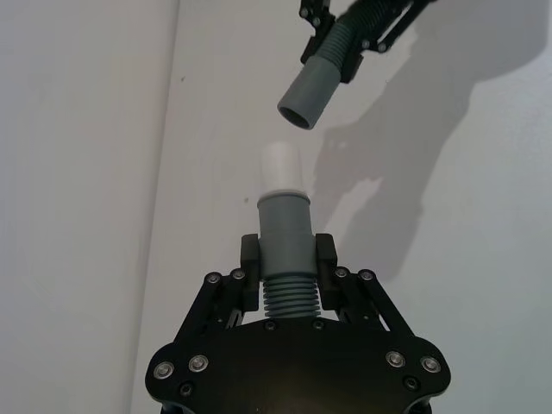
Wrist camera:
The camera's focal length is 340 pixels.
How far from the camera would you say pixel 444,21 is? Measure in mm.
Estimated at 317 millimeters.
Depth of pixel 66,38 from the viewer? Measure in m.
0.438 meters or so.
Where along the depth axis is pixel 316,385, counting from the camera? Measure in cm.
About 9.7 centimeters.
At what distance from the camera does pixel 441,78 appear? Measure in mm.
301 millimeters, roughly.
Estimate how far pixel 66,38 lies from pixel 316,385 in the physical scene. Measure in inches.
Best guess: 20.5 inches.
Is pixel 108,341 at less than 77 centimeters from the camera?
Yep.
